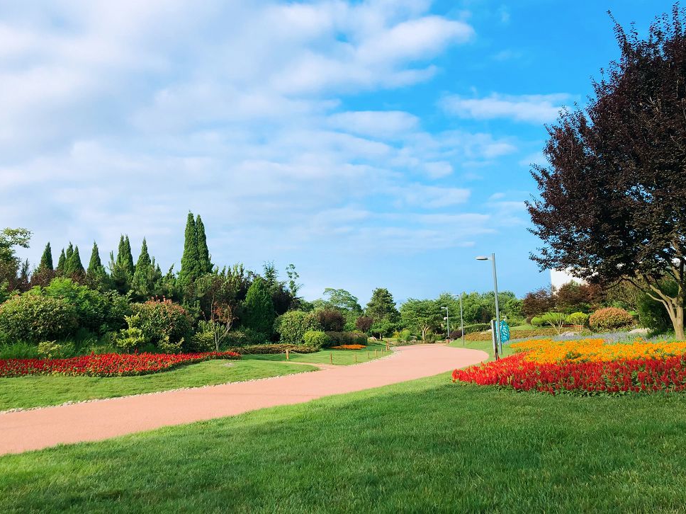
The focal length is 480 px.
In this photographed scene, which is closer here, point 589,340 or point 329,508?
point 329,508

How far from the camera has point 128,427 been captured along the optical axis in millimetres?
8121

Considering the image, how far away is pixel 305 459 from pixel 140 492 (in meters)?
1.50

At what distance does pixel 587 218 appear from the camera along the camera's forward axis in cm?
1343

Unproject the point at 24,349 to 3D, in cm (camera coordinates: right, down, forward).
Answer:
(-992, 288, 1503)

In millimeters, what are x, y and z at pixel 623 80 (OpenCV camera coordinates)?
(7867, -4950, 13531)

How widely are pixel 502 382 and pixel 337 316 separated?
32889 mm

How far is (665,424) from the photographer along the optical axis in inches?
202

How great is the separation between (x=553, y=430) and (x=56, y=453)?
575cm

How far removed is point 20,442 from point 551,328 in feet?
118

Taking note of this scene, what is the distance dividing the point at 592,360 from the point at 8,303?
1765 centimetres

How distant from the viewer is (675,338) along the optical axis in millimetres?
14509

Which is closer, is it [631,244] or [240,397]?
[240,397]

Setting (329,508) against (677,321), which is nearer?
(329,508)

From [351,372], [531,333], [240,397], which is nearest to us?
[240,397]

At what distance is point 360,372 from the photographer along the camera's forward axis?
17.1m

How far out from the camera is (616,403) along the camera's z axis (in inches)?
260

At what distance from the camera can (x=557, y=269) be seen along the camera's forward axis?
16022 millimetres

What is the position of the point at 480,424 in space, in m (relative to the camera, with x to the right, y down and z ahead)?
(1.64, 2.00, 5.76)

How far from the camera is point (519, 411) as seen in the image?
638 cm

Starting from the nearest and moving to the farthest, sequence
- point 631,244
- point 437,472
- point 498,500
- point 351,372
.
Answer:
point 498,500 < point 437,472 < point 631,244 < point 351,372

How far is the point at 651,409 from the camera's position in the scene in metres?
6.02

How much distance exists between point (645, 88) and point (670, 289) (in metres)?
7.60
